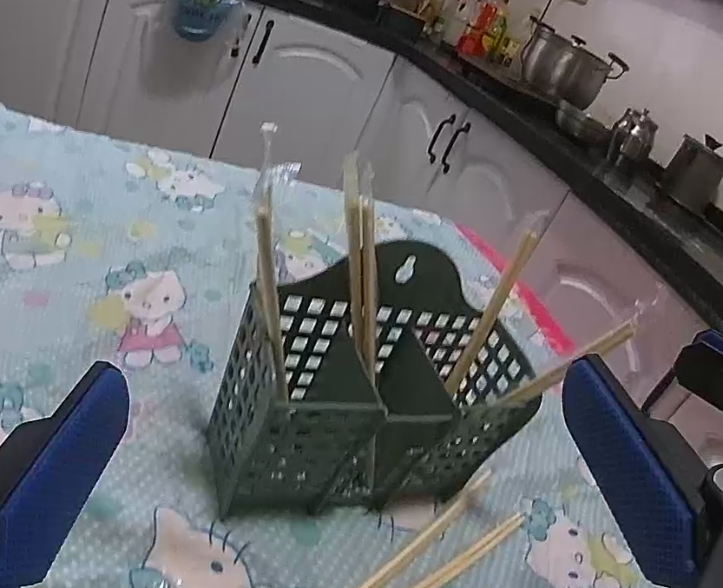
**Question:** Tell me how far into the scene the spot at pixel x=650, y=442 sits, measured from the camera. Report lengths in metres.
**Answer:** about 0.086 m

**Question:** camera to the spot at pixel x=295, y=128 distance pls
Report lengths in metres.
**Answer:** about 1.466 m

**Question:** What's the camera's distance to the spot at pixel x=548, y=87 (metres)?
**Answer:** about 1.195 m

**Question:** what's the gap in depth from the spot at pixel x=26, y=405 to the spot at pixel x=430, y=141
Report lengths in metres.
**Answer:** about 0.949 m

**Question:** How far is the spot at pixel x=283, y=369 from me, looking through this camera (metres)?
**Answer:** about 0.248 m

